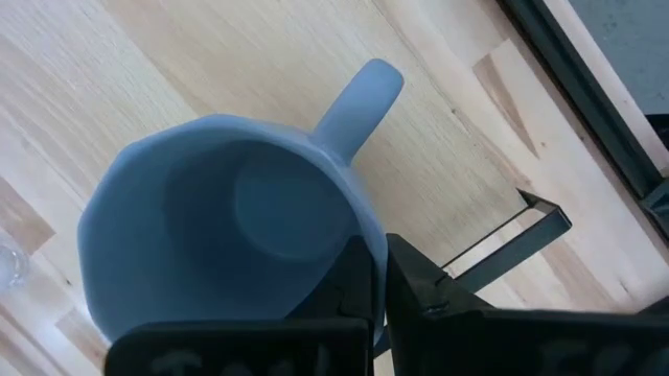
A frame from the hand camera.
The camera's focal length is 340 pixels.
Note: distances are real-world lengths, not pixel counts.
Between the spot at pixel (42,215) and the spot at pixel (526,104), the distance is 0.512 m.
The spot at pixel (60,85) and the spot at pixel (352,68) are 0.332 m apart.
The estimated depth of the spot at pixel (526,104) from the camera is 0.312 m.
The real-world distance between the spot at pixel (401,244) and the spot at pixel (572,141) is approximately 0.305 m.
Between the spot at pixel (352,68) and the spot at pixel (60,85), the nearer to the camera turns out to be the spot at pixel (352,68).
